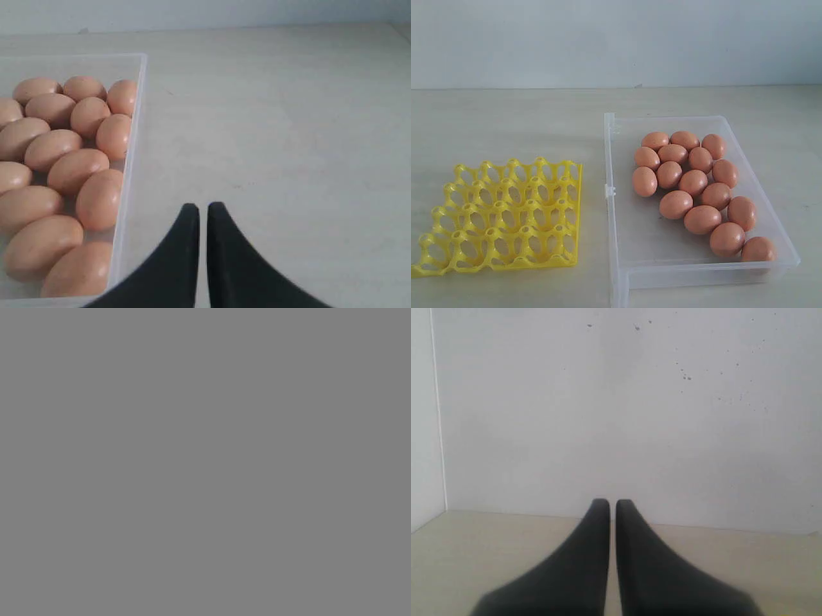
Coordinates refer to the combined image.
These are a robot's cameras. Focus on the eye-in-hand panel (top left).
**Tell me how far into the scene the brown eggs at pixel (x=74, y=170) sits, measured from the camera. [cm]**
29.1

**Which direction, left or right, aligns the end effector with the brown eggs at pixel (x=74, y=170)?**
left

